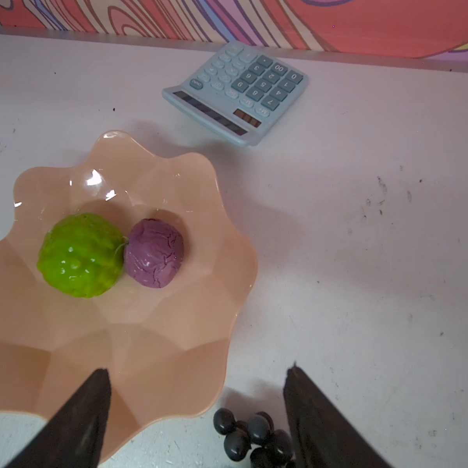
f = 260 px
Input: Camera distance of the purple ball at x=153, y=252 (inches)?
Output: 8.8
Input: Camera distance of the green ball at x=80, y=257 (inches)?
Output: 8.5
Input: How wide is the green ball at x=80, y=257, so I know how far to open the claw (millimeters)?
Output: 69
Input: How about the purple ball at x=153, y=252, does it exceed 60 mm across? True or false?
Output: false
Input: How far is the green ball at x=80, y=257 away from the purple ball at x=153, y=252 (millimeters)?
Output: 59
